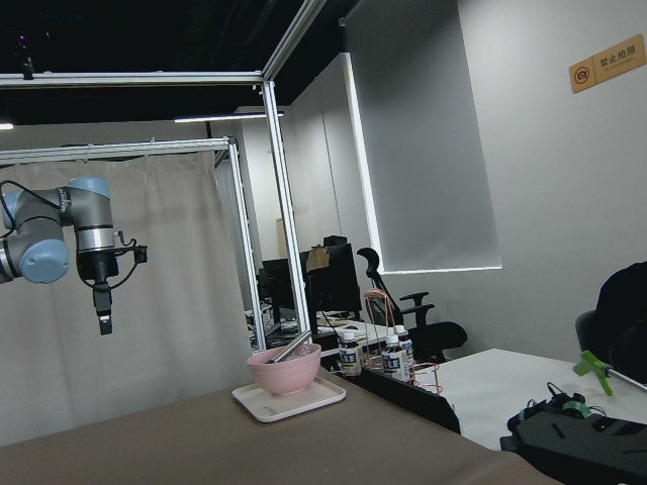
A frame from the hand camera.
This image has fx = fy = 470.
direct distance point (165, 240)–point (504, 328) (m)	2.42
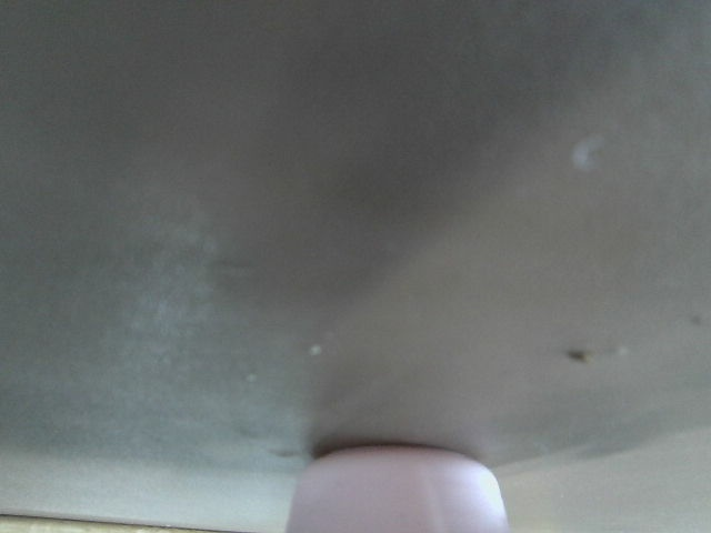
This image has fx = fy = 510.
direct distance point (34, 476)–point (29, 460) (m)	0.03
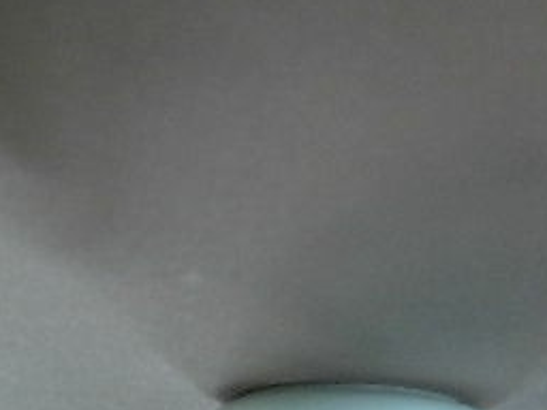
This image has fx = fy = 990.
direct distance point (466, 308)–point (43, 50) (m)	0.08
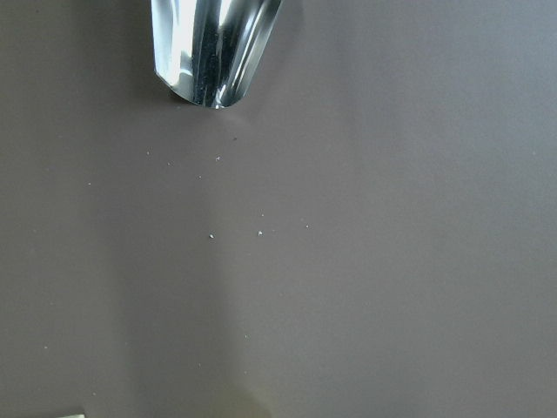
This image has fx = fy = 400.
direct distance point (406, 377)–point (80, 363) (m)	0.28
